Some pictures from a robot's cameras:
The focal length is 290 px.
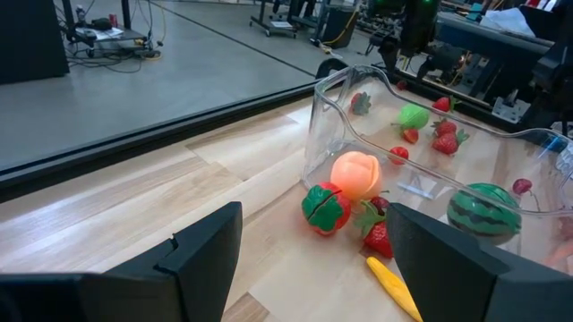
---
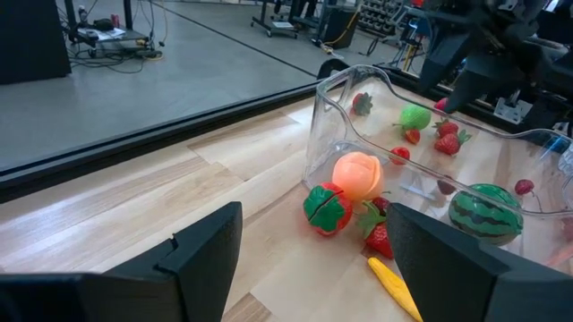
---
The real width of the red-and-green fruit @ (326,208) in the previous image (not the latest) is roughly 1.5 inches.
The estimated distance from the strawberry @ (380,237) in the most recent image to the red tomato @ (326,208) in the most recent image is 2.4 inches.
